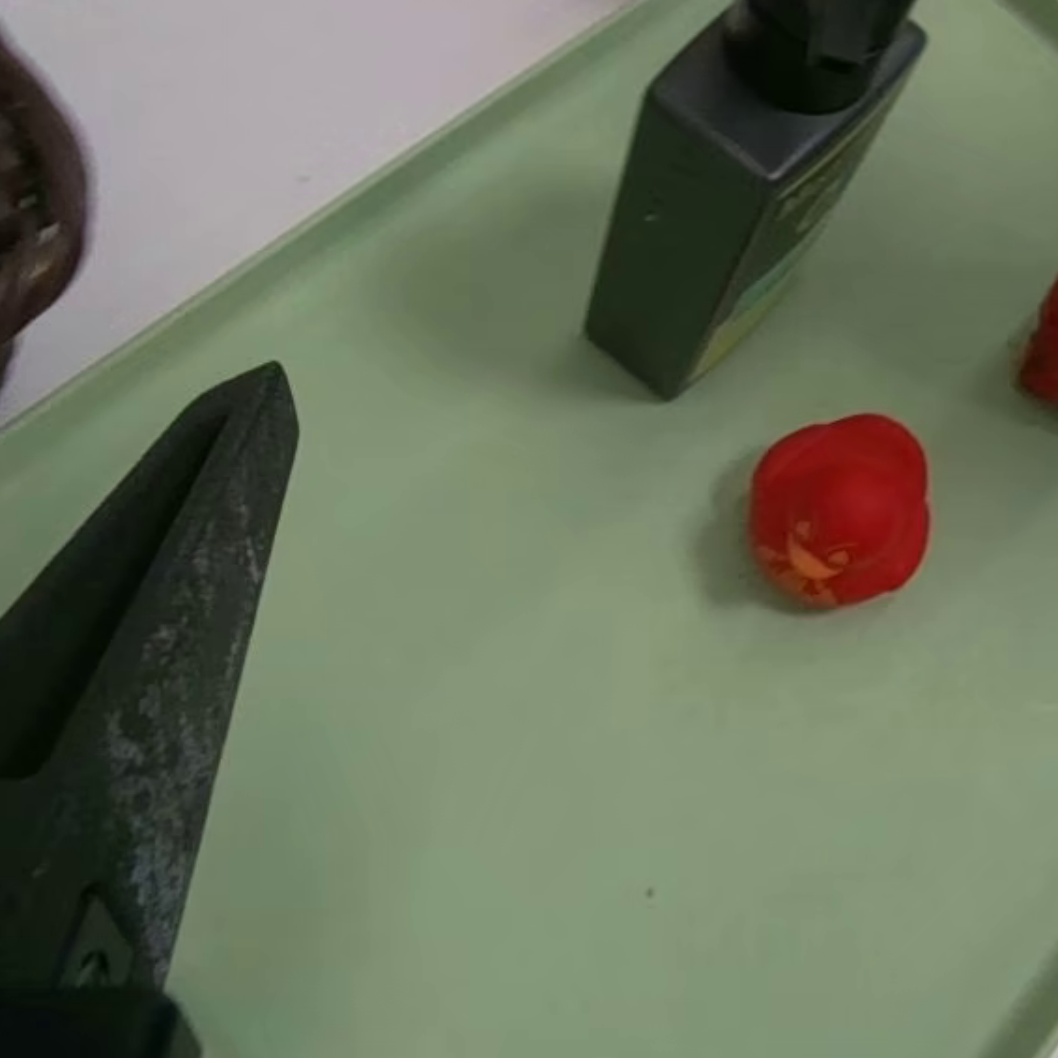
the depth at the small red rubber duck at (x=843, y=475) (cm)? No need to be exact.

about 28 cm

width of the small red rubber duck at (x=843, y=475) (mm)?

about 44 mm

